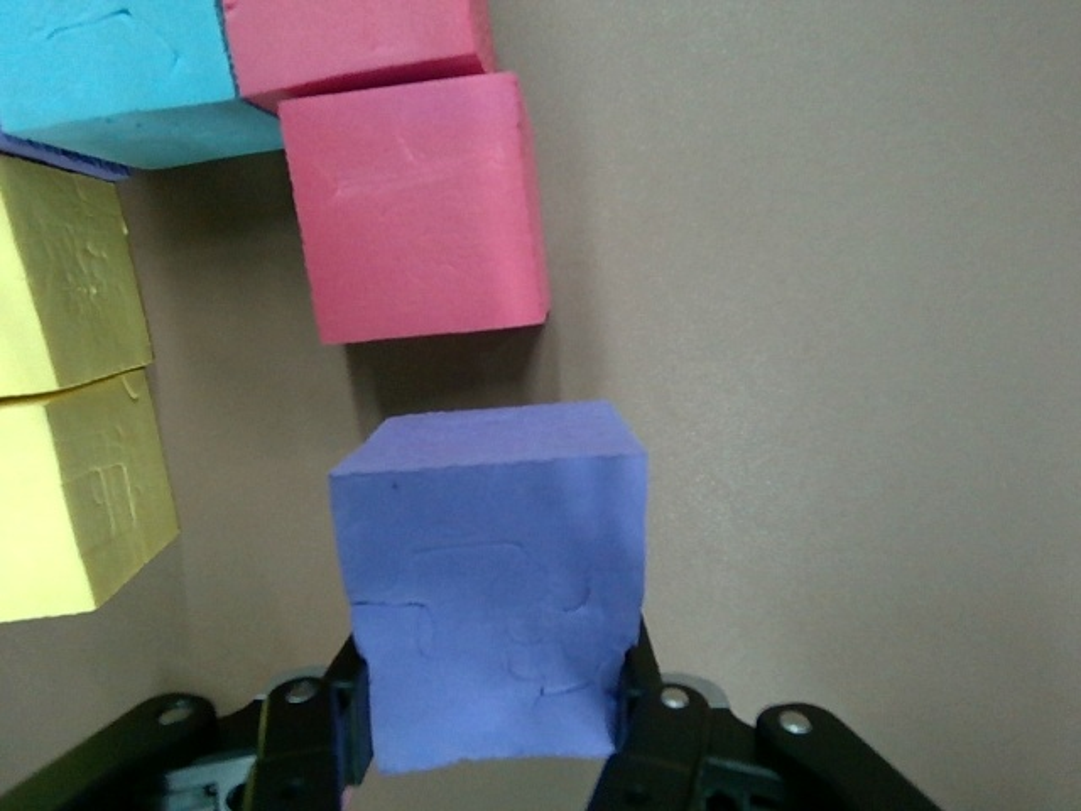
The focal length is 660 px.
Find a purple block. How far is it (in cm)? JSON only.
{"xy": [490, 527], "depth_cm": 12.3}
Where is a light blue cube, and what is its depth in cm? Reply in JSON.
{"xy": [110, 80], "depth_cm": 15.8}
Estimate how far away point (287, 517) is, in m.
0.244
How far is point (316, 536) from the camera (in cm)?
24.5
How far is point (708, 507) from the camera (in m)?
0.236
